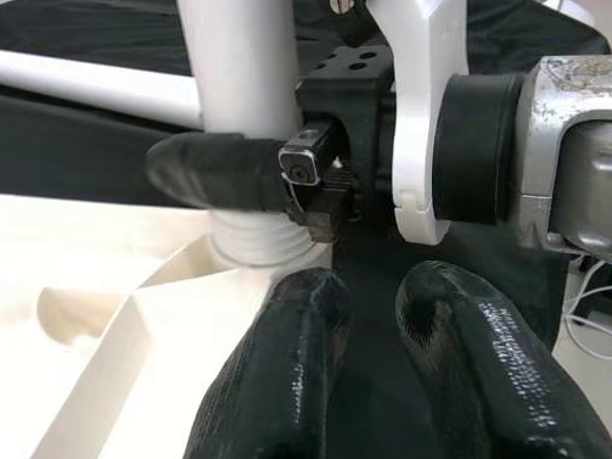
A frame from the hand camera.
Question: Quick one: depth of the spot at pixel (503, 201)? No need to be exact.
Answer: 14 cm

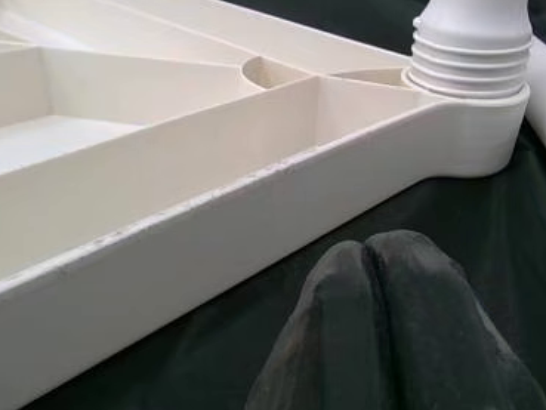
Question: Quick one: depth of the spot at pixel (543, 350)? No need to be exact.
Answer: 15 cm

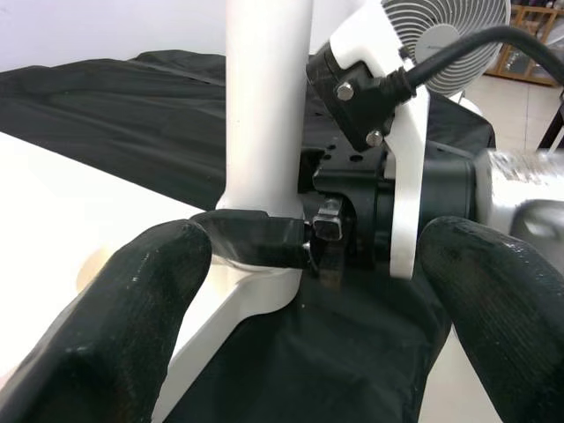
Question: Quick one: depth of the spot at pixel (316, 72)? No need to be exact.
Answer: 12 cm

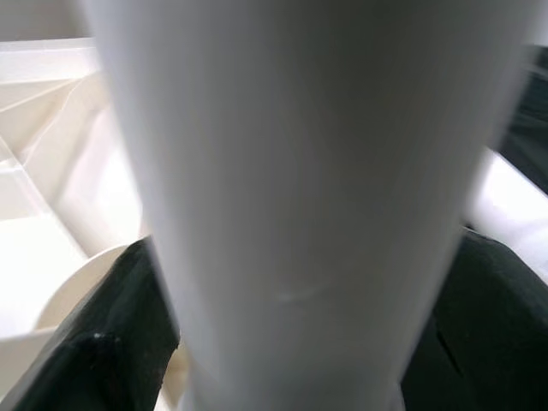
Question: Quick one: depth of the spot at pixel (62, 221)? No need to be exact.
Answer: 21 cm

